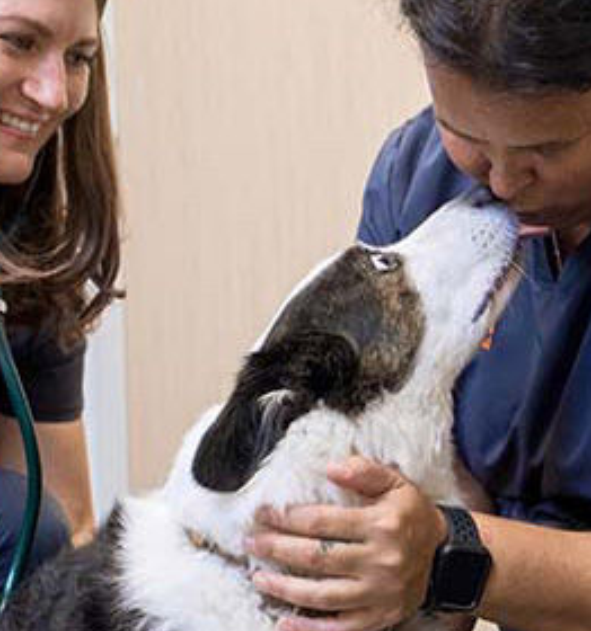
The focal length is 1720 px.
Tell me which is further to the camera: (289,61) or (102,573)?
(289,61)

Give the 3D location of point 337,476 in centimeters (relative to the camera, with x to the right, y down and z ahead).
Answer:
(3, 13, 143)

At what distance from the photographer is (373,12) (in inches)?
131

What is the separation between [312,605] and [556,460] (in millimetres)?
410

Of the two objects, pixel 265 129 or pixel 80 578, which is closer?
pixel 80 578

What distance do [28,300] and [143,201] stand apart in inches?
72.9

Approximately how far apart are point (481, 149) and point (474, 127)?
1.5 inches

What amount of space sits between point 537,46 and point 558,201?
208 mm

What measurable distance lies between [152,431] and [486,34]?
2.30 meters

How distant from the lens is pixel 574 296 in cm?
168

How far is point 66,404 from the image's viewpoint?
215 cm

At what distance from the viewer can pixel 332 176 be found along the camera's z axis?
3415 millimetres

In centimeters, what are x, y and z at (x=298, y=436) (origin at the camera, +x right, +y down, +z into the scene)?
(0, 10, 148)

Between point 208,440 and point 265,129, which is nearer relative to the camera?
point 208,440

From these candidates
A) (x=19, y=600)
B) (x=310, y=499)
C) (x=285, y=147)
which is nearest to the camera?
(x=310, y=499)

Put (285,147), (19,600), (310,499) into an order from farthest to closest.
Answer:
(285,147) > (19,600) > (310,499)

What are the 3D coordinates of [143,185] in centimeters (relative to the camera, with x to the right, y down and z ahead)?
(-33, -28, 376)

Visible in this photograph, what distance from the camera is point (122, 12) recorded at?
3.81 m

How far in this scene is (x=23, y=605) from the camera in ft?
5.65

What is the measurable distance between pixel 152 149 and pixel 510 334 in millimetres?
2080

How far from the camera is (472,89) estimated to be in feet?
4.94

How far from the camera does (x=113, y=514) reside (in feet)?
5.51

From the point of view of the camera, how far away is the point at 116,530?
1649 mm
